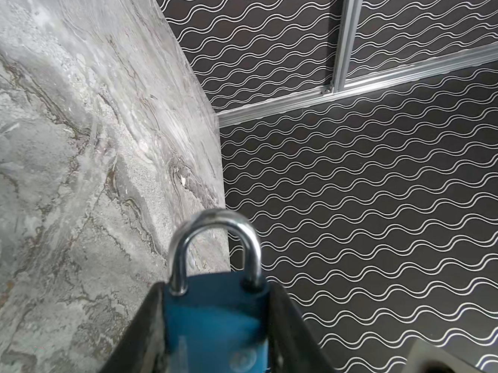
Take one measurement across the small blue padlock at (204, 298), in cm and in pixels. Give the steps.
Physical size ≈ 3.5 cm
Edges: (163, 298), (268, 298)
Size in the image = 268 - 163 = 105 px
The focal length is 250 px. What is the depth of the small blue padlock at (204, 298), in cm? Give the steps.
Distance from the camera = focal length · physical size / size in the image = 250 · 3.5 / 105 = 8.3 cm
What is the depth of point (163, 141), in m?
0.404
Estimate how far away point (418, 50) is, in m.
0.705
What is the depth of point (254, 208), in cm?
75.0
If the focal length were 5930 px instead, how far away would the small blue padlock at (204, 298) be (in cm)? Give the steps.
Distance from the camera = focal length · physical size / size in the image = 5930 · 3.5 / 105 = 197.7 cm
